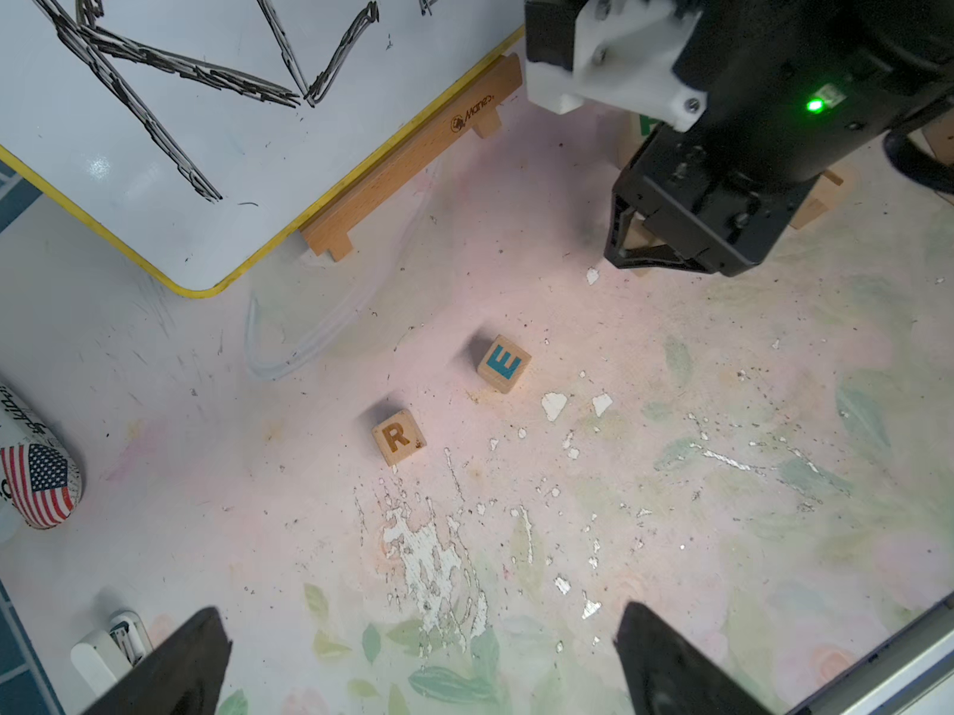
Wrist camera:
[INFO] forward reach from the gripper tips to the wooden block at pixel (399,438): 0.184 metres.
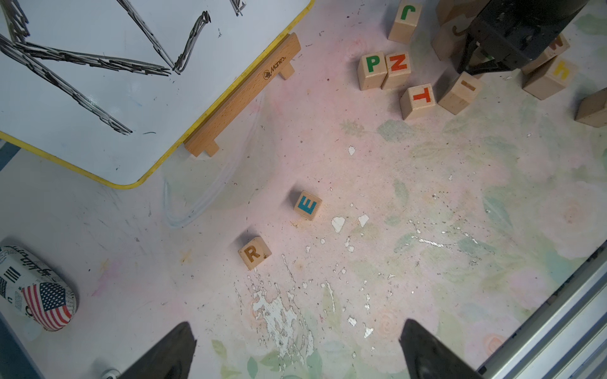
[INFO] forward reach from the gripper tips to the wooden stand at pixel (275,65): 0.247 metres.
